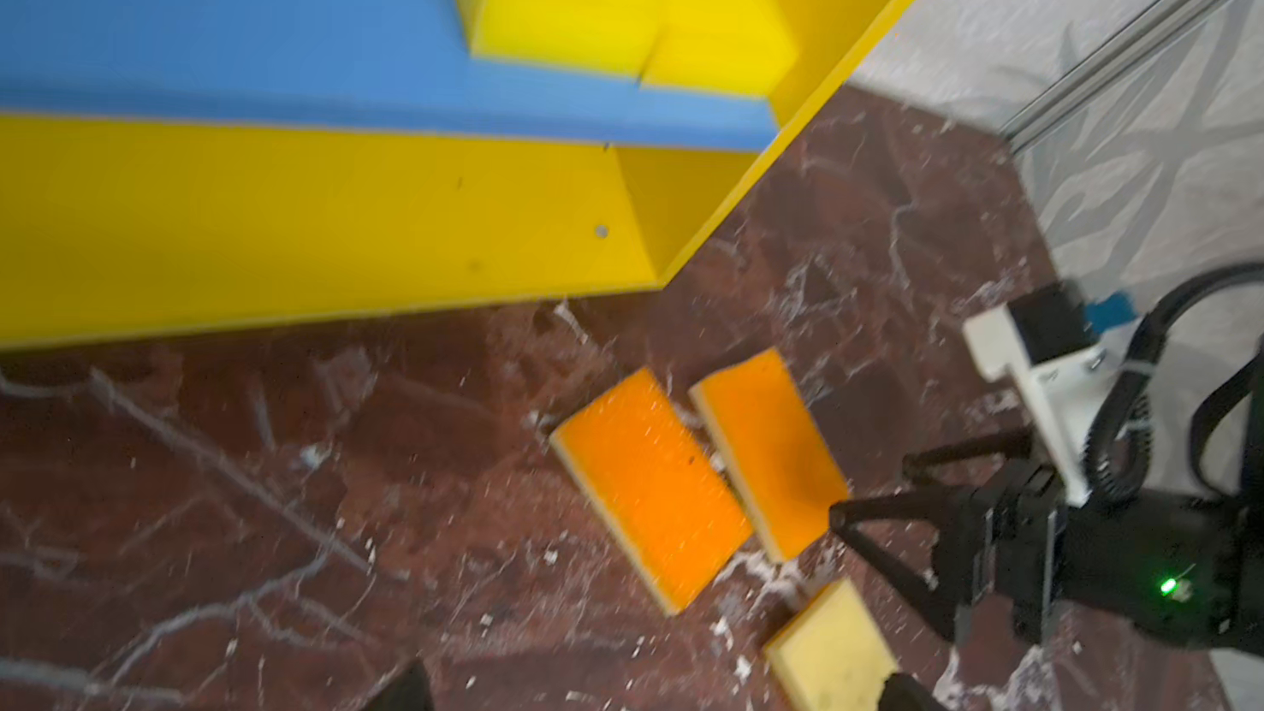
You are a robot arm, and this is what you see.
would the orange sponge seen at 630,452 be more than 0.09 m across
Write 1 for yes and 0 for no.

0

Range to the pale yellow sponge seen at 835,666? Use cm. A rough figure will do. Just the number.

33

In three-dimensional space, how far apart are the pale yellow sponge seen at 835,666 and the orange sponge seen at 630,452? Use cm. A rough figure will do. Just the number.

17

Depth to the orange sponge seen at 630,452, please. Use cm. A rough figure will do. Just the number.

32

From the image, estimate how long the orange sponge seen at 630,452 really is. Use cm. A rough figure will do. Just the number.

11

